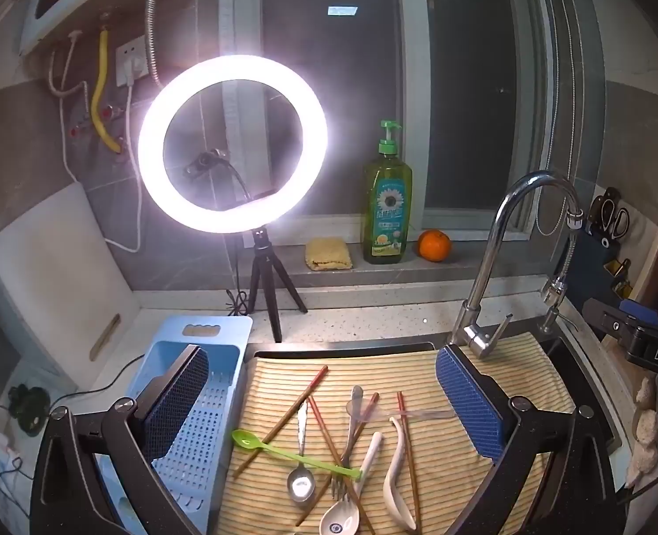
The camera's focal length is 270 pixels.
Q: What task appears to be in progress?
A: Sorting or picking up utensils
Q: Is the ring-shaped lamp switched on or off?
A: Switched on
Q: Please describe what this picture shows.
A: Two black gripper jaws with textured blue pads reach over assorted spoons, chopsticks and other utensils on a striped mat at a kitchen sink, with a light blue basket, a lit ring lamp, a green pump bottle and an orange fruit nearby.
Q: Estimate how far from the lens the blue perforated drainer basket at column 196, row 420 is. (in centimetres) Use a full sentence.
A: The camera is separated from the blue perforated drainer basket at column 196, row 420 by 34.1 centimetres.
